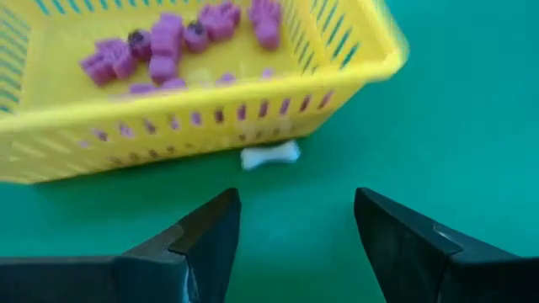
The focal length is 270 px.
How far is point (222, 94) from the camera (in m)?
0.078
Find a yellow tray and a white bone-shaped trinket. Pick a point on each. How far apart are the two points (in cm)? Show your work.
Yellow tray: at (354, 71), depth ≈ 8.3 cm
White bone-shaped trinket: at (269, 156), depth ≈ 12.9 cm
Difference across the image ≈ 3.7 cm
Depth difference = 12.9 − 8.3 = 4.6 cm
Total distance = √(difference across the image² + depth difference²) = √(3.7² + 4.6²) = 5.9 cm
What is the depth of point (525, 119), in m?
0.152
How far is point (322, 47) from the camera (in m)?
0.124
